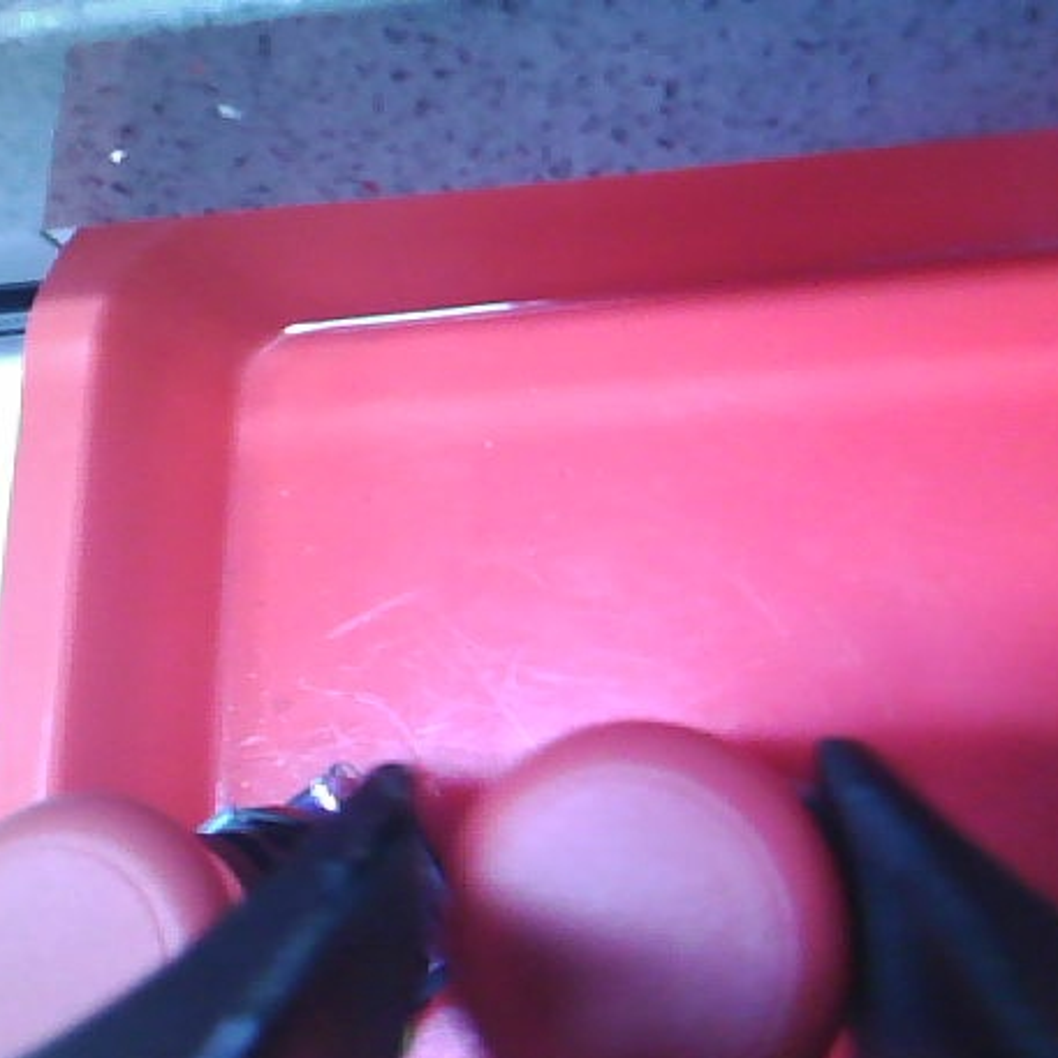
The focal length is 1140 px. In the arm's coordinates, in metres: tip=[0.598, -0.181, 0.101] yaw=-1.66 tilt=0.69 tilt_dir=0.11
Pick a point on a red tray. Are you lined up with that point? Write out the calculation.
Red tray: pixel (943, 452)
Spot straight below the gripper: (633, 841)
Offset right in the image ≈ 0.043 m
Offset up in the image ≈ 0.065 m
Image right, in the arm's axes = (cos(yaw), sin(yaw)) = (cos(-1.66), sin(-1.66)) = (-0.089, -0.996)
Image up, in the arm's axes = (-sin(yaw), cos(yaw)) = (0.996, -0.089)
Move = offset right × image right + offset up × image up = 0.043 × (-0.089, -0.996) + 0.065 × (0.996, -0.089) = (0.061, -0.049) m
Goal = tip + move = (0.598, -0.181) + (0.061, -0.049) = (0.659, -0.230) m
Distance to move = √(0.061² + (-0.049)²) = 0.078 m
Lined up (within 0.02 m)? 0.078 ≥ 0.02, so no
